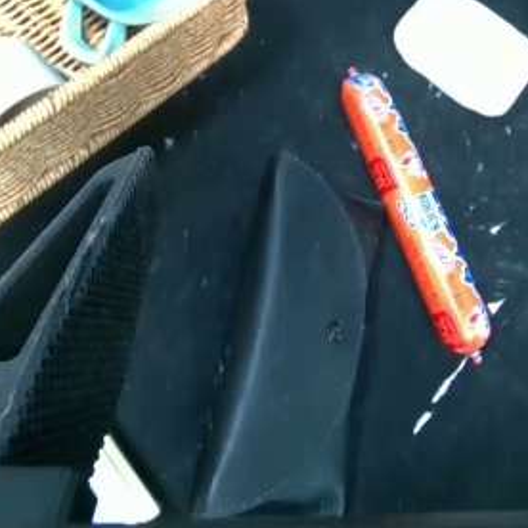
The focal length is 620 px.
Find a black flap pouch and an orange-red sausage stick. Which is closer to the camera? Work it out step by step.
Black flap pouch: pixel (293, 337), depth ≈ 28.0 cm
Orange-red sausage stick: pixel (412, 213), depth ≈ 32.7 cm
Comparison: 28.0 < 32.7
Answer: black flap pouch
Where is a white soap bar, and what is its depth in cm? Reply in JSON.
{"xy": [467, 50], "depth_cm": 39.4}
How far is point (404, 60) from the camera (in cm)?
38.9
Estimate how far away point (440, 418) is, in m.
0.314
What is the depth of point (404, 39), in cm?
39.3
